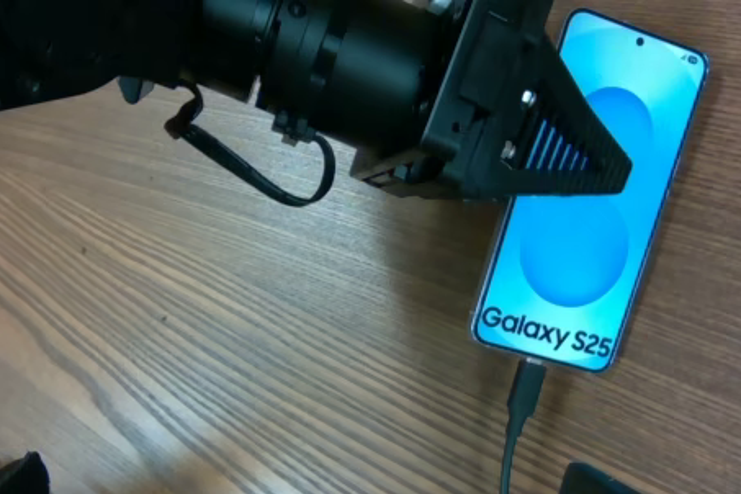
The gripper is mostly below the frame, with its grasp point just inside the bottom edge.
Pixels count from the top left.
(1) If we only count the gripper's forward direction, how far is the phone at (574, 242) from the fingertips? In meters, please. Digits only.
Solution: 0.147
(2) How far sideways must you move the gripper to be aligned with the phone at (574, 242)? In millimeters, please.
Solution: right: 117
